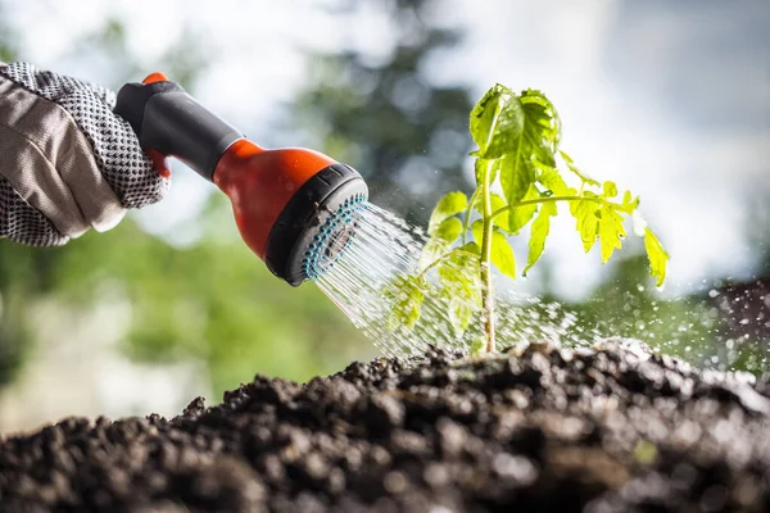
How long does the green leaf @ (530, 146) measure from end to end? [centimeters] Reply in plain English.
I'd put the green leaf @ (530, 146) at 7.4 cm.
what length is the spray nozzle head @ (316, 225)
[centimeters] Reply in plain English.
7.1 cm.
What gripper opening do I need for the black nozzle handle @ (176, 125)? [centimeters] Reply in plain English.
3.8 cm, roughly.
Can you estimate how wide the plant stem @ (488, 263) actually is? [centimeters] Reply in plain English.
Roughly 0.6 cm.
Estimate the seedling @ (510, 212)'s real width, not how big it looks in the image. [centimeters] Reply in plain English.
14.8 cm or so.
